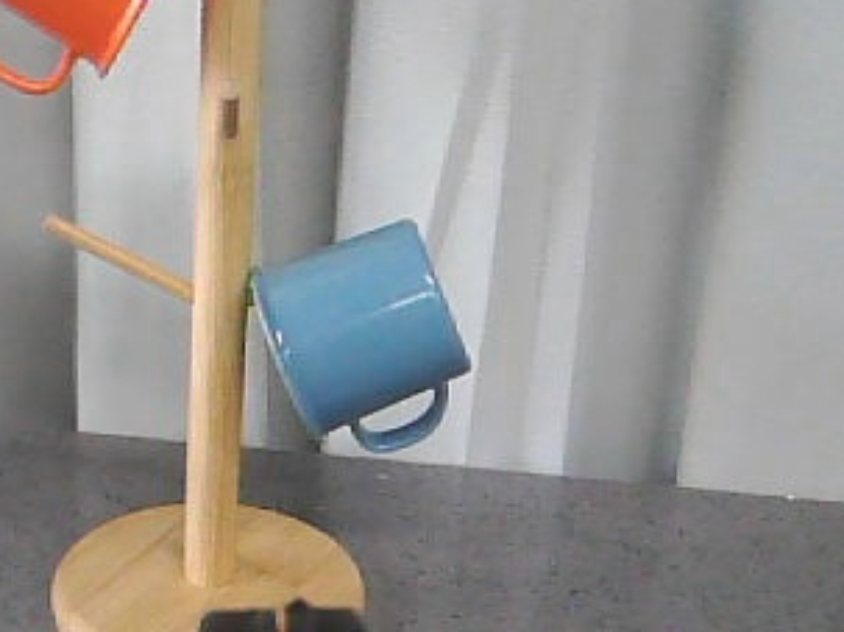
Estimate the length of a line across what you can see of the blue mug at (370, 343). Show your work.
Physical span ≈ 6.8 cm
Edges: (281, 379), (449, 312)
Span in the image = sqrt((449 - 281)^2 + (379 - 312)^2) = 181 px
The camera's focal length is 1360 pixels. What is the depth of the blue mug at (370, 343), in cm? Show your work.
Depth = focal length * physical span / span in the image = 1360 * 6.8 / 181 = 51.1 cm
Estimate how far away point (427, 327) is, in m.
0.507
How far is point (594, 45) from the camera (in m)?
0.620
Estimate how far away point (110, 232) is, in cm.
70.8
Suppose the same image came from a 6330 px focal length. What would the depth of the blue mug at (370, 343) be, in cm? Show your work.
Depth = focal length * physical span / span in the image = 6330 * 6.8 / 181 = 237.8 cm
